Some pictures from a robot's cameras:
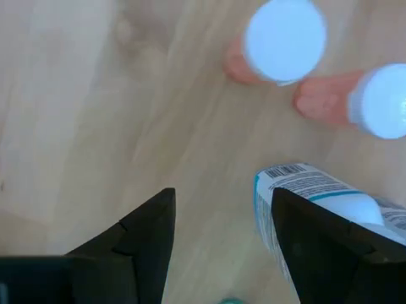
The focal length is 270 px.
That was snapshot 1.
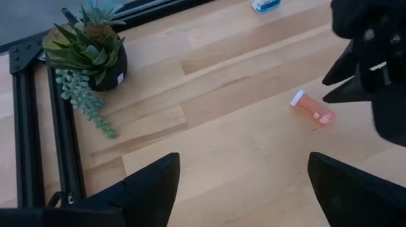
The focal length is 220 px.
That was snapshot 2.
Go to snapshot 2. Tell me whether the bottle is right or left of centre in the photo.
right
